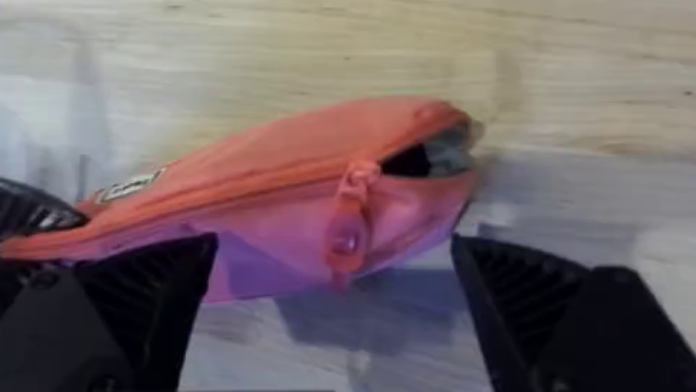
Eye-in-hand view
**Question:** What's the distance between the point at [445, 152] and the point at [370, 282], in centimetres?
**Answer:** 8.9 cm.

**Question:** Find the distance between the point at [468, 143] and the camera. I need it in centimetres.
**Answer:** 25.7 cm.

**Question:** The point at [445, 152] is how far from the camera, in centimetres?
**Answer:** 23.2 cm.

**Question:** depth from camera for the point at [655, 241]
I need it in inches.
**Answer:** 9.8 in.

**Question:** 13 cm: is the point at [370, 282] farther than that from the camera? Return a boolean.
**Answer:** True

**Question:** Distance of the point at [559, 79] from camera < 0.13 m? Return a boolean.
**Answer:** False

